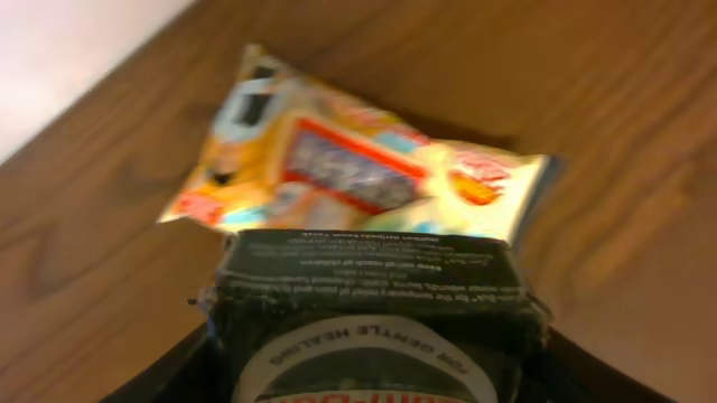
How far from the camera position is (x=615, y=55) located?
10.07 inches

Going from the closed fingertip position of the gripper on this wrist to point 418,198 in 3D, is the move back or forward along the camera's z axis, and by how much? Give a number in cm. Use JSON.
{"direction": "forward", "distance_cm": 11.1}

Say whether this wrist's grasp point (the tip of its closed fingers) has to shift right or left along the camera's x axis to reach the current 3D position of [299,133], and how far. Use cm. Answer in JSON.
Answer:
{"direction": "left", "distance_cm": 3.2}

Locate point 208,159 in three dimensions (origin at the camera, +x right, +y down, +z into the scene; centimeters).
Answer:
(-8.8, -2.4, 21.8)

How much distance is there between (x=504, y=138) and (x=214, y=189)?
195 millimetres

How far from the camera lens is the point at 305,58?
10.59 inches

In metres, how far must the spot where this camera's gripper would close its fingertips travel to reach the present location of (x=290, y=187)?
0.13

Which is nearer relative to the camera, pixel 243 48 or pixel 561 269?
pixel 561 269

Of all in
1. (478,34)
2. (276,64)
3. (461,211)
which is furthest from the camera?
(478,34)

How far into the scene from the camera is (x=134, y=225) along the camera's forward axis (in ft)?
0.85

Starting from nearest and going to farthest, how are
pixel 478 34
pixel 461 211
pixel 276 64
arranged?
pixel 461 211, pixel 276 64, pixel 478 34

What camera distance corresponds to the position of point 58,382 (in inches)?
9.74

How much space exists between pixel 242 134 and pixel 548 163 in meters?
0.19

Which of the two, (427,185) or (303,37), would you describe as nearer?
(427,185)

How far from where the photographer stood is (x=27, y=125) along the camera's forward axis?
265 millimetres

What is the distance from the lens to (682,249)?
0.23 metres

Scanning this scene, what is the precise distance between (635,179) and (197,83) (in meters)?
0.32

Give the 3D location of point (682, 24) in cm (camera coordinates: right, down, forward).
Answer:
(23.2, -12.5, 25.6)

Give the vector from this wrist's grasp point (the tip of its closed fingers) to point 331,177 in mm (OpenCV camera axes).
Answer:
(-14, -48, 115)

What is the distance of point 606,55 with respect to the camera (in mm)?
256

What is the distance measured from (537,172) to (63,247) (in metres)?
0.33

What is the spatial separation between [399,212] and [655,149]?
18.9 cm

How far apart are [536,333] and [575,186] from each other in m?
0.22

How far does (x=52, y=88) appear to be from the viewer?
0.26 metres

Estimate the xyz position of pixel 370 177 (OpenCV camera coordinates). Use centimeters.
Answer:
(0.9, -1.3, 20.9)

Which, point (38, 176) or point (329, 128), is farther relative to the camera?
point (38, 176)

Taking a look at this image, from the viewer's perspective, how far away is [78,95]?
274 millimetres
